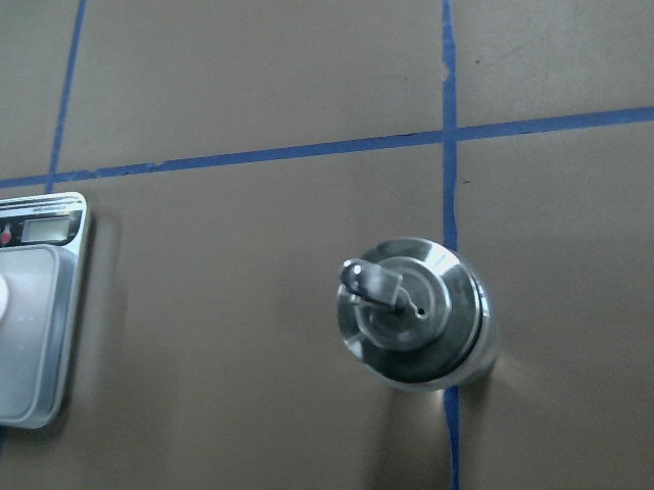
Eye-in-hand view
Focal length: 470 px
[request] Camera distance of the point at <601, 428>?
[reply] The camera's distance to the point at <601, 428> comes out to 297 millimetres.
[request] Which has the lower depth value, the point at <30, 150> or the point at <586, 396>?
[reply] Comparing the point at <30, 150> with the point at <586, 396>, the nearer to the camera is the point at <586, 396>.
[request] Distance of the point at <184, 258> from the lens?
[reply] From the viewpoint of this photo, the point at <184, 258> is 439 millimetres away.
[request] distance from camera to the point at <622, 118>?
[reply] The range from the camera to the point at <622, 118> is 321 millimetres.
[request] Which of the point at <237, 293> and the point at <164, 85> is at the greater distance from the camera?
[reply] For the point at <237, 293> versus the point at <164, 85>, the deeper object is the point at <164, 85>.
